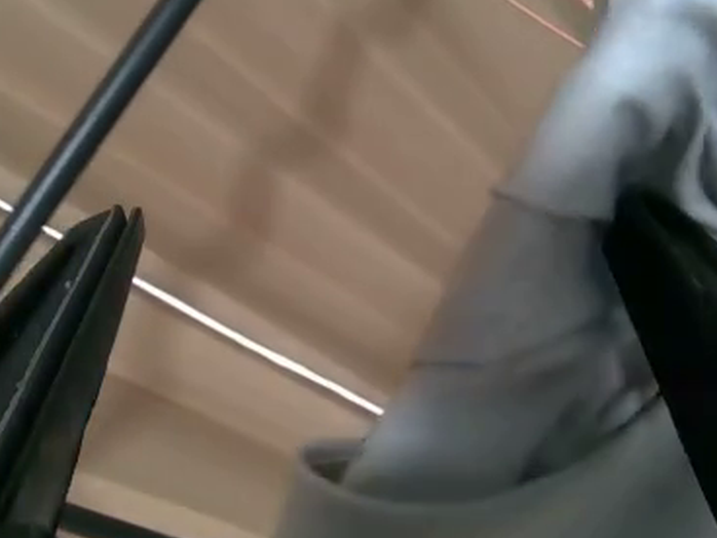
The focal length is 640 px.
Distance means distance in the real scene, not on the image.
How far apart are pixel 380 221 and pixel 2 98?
1.489ft

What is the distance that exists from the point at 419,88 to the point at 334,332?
33.2 centimetres

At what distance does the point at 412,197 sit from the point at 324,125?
6.54 inches

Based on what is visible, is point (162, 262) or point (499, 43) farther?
point (499, 43)

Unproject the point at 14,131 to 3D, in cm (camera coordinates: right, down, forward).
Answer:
(-32.7, -13.1, 58.5)

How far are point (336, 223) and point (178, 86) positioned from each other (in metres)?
0.25

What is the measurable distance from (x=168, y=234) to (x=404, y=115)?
32.3 cm

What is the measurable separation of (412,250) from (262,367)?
0.25 m

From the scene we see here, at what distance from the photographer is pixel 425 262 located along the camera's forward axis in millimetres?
884

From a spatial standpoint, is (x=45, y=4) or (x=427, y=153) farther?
(x=427, y=153)

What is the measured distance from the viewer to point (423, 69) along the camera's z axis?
31.34 inches

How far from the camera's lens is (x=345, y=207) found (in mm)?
794

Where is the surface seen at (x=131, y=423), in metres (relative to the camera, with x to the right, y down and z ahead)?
(-0.269, 0.181, 0.746)

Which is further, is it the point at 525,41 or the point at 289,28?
the point at 525,41

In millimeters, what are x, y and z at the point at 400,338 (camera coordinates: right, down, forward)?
(57, 97, 937)

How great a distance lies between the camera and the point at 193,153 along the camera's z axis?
685mm

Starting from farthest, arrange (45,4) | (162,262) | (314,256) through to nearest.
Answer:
(314,256)
(162,262)
(45,4)

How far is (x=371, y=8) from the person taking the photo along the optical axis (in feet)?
2.42

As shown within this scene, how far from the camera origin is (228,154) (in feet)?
2.31

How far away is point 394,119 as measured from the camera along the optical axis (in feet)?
2.61

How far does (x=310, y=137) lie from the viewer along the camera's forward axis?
762 mm

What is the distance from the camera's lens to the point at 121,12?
60.7cm

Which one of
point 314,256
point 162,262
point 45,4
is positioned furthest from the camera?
point 314,256
